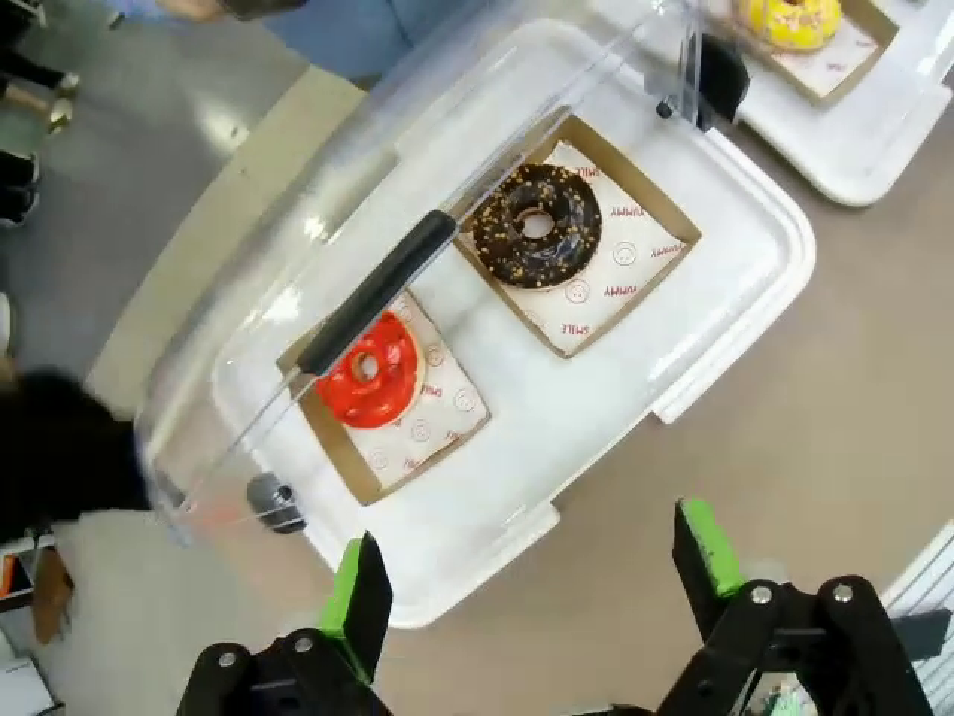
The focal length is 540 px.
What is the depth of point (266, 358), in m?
0.24
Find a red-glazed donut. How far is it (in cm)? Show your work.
Location: (376, 381)
Endpoints: (339, 419), (415, 341)
Apparent span = √((415 - 339)² + (419 - 341)²) = 109 px
Actual span ≈ 8.6 cm
Depth = focal length × actual span / apparent span = 540 × 8.6 / 109 = 42.6 cm
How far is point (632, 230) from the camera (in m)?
0.38
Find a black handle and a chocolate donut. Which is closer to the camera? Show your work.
Black handle: pixel (436, 230), depth ≈ 21.4 cm
Chocolate donut: pixel (525, 261), depth ≈ 37.5 cm
Depths: 21.4 < 37.5
Closer to the camera: black handle
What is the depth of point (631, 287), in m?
0.38
